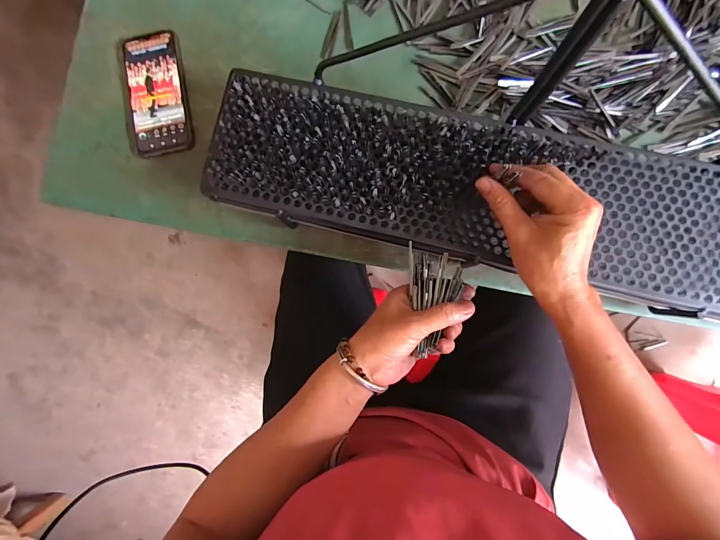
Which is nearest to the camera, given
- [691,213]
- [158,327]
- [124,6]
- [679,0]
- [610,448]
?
[610,448]

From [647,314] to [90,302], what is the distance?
1468 mm

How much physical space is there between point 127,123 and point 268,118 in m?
0.235

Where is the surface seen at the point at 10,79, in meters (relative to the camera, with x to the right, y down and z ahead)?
(-1.189, -0.645, 1.152)

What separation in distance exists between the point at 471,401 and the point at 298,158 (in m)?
0.353

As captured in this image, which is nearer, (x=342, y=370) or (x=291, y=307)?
(x=342, y=370)

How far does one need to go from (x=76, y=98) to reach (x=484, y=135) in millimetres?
526

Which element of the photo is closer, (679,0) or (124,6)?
(679,0)

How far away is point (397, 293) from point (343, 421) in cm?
12.9

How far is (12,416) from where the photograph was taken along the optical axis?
1.235 m

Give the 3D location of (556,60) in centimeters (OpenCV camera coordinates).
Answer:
(15.2, -16.1, 26.2)

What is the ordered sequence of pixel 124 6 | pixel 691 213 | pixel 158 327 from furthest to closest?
pixel 158 327, pixel 124 6, pixel 691 213

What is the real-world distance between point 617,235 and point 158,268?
120.3 cm

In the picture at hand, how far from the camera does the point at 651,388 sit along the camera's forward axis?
265 millimetres

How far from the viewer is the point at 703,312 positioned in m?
0.327

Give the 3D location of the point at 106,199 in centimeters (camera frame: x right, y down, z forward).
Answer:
(-33.3, -9.2, 44.6)

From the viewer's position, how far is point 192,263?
1.097 metres

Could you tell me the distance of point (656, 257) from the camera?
1.090 ft

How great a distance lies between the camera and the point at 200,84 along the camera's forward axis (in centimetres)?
44.8

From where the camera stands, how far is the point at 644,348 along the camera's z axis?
38.74 inches

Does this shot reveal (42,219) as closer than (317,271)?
No

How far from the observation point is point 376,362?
29.6 centimetres

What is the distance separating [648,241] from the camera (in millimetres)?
333
